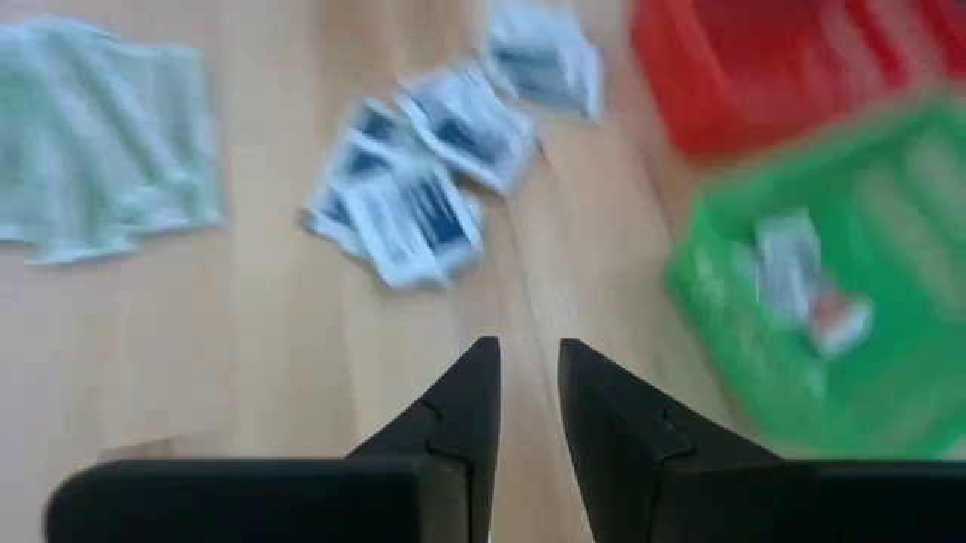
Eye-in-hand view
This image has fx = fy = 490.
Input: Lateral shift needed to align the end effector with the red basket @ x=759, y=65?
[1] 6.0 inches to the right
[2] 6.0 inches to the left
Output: [1] 6.0 inches to the right
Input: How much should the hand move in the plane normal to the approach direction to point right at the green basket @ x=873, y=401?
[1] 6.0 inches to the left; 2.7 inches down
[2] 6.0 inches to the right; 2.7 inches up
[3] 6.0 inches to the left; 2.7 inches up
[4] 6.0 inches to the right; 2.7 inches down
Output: [4] 6.0 inches to the right; 2.7 inches down
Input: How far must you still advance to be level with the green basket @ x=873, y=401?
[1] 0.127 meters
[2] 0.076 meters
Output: [2] 0.076 meters
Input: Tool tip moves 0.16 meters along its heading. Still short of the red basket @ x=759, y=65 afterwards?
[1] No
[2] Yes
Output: [2] Yes
